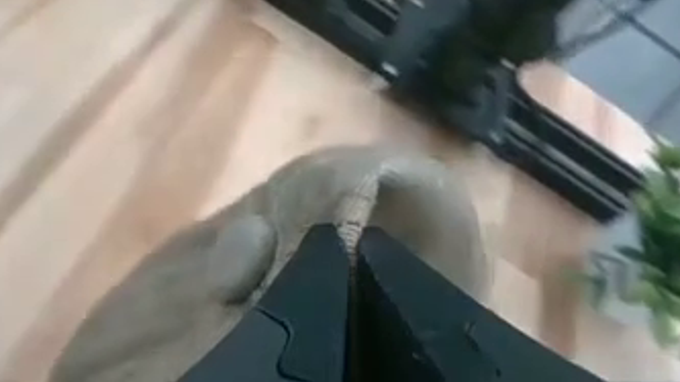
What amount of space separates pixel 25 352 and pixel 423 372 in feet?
1.062

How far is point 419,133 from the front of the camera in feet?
1.872

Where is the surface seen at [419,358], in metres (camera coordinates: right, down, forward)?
(0.008, 0.017, 0.070)

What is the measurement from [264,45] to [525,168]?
0.854 feet

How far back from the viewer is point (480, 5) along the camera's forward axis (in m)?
0.515

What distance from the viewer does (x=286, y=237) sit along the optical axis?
117mm

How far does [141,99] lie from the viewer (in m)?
0.446

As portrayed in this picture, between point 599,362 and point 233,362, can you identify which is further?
point 599,362

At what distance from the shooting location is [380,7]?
0.595 m

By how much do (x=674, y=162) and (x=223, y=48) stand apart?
34.9cm

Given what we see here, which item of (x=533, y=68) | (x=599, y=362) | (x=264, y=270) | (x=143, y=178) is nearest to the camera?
(x=264, y=270)

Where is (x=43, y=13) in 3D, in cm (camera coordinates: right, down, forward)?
(-20.8, -12.4, 44.0)

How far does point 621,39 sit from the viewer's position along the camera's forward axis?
107.92 inches

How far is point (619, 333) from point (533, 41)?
0.247 m

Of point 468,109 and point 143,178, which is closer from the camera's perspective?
point 143,178

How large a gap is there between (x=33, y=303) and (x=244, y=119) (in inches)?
7.83

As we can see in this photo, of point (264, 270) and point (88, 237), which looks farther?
point (88, 237)

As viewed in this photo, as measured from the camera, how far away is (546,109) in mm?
644

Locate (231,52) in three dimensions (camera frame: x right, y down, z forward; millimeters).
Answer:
(-85, -109, 509)

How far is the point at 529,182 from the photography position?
61.0 cm

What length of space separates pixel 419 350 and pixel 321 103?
46.9cm

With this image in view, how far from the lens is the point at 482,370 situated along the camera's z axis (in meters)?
0.064

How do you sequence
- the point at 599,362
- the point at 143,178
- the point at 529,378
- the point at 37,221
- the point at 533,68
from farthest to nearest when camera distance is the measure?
the point at 533,68
the point at 599,362
the point at 143,178
the point at 37,221
the point at 529,378
